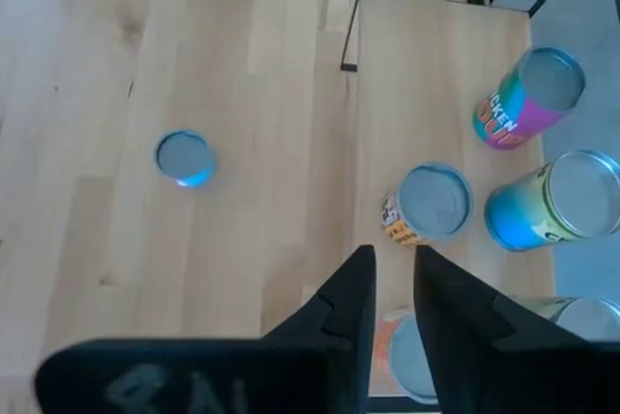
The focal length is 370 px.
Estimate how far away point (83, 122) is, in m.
0.47
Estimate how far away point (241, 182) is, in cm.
48.3
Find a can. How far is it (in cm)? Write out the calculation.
Position in the image: (537, 93)
Opposite edges: (505, 76), (552, 123)
Apparent span = sqrt((552 - 505)**2 + (123 - 76)**2) = 66 px
Actual span ~ 5.7 cm
Distance from the camera = focal length * actual span / apparent span = 370 * 5.7 / 66 = 32.0 cm
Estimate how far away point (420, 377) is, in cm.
26.4
